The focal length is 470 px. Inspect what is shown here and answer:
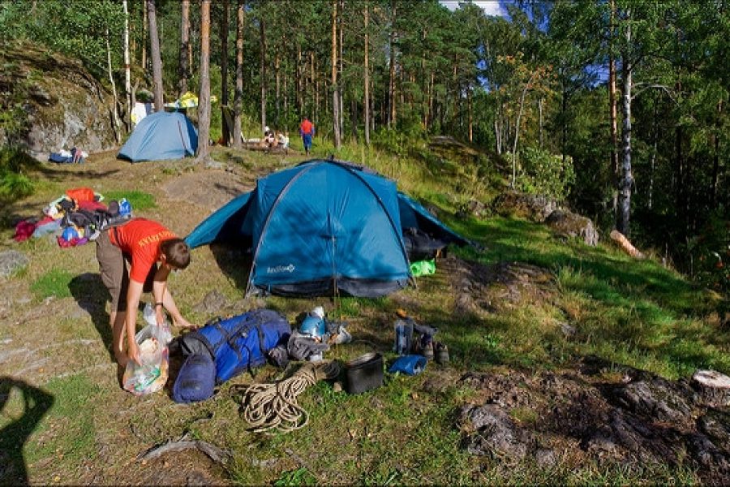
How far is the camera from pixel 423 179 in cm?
1512

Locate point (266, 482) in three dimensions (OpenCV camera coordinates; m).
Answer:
(-0.64, 1.55, 3.05)

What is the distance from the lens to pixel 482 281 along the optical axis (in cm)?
722

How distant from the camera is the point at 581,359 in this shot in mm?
4840

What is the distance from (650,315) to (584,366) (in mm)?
2509

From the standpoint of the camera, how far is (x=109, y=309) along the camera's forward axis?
5.67 metres

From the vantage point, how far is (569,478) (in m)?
3.08

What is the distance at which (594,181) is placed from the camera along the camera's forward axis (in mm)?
27562

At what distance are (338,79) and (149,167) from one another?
1067 centimetres

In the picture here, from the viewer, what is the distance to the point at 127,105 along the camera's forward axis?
54.7 feet

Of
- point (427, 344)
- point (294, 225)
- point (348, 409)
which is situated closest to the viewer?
point (348, 409)

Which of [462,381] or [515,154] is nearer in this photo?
[462,381]

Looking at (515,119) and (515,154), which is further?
(515,119)

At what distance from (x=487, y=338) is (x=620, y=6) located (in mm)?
9367

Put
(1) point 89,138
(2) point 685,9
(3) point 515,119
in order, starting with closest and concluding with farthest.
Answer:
(2) point 685,9
(1) point 89,138
(3) point 515,119

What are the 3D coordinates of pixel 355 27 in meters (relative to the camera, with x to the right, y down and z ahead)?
(-0.42, -9.78, 21.31)

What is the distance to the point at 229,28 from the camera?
26.2 metres

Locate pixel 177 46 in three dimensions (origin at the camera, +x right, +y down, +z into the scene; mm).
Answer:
(-11412, -11954, 28625)

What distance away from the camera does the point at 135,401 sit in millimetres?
3996

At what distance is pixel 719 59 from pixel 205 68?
12.5m

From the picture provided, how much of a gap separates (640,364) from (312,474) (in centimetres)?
366

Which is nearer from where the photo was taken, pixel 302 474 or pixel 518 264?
pixel 302 474

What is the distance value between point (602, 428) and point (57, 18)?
1809cm
